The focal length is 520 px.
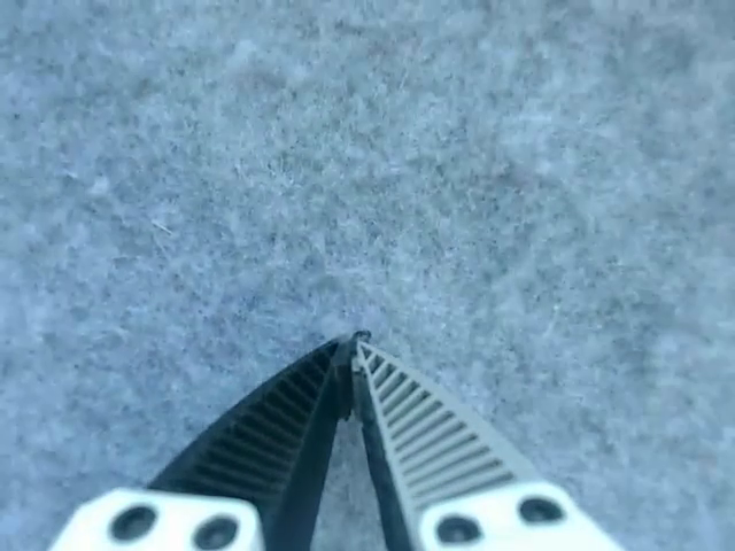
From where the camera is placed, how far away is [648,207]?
0.12 metres

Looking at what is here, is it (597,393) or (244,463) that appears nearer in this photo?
(244,463)

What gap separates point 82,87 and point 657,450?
0.552 ft

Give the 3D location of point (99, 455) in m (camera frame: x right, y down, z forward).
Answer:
(-0.069, 0.046, 0.133)

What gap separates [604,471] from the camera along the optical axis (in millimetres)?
122

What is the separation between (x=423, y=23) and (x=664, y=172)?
68mm

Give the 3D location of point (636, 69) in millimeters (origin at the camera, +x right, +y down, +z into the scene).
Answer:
(63, -49, 123)

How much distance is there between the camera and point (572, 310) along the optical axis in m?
0.12

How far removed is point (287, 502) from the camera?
84 millimetres

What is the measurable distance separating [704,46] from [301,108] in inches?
3.82

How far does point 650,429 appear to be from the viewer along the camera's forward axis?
122 mm

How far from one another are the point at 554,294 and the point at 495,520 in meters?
0.07

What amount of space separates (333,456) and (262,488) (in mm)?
45

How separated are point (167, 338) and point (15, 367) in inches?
1.65

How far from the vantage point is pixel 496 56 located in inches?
4.97

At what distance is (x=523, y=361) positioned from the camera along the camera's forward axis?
124mm

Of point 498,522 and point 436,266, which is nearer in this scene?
point 498,522

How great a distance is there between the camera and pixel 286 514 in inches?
3.28

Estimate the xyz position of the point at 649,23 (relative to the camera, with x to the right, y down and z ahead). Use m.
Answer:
(0.067, -0.060, 0.123)

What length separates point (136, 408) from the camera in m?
0.13
